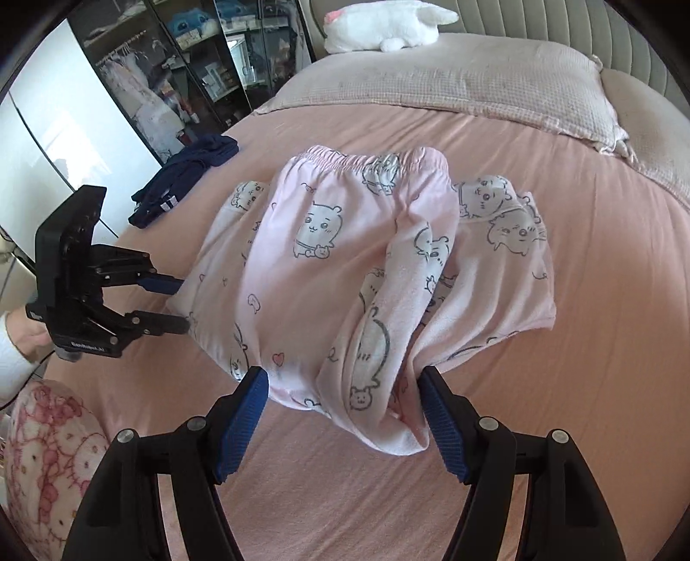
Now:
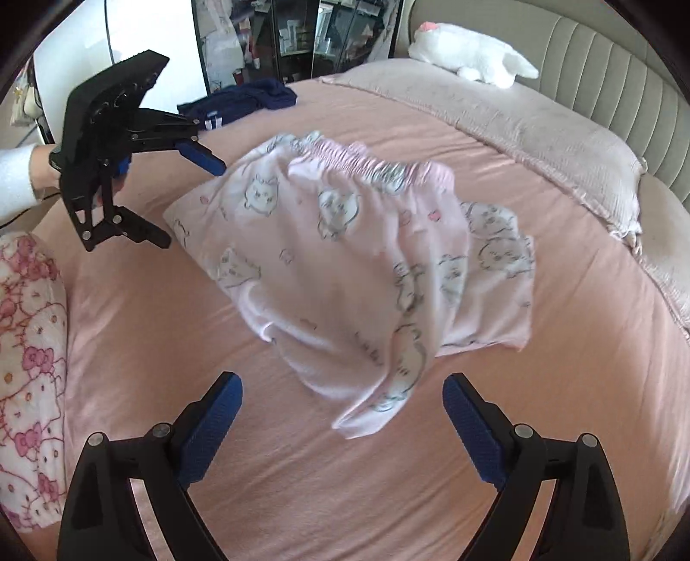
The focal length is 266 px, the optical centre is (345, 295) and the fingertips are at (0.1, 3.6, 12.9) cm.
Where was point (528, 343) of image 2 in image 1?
[557, 318]
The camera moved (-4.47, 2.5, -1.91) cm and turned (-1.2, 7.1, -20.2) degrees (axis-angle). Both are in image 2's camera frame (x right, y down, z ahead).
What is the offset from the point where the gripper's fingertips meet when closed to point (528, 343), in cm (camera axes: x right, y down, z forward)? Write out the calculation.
Same point in image 1: (557, 318)
Lens distortion: too large to triangulate
Depth ≈ 14.9 cm
Right of the camera ≈ 12.7 cm
Down from the camera ≈ 3.3 cm
From the fingertips = (right, down, depth) − fingertips = (12.7, 3.3, 14.9) − (0.1, 3.6, 12.9) = (12.6, -0.3, 2.0) cm
Between the fingers? no
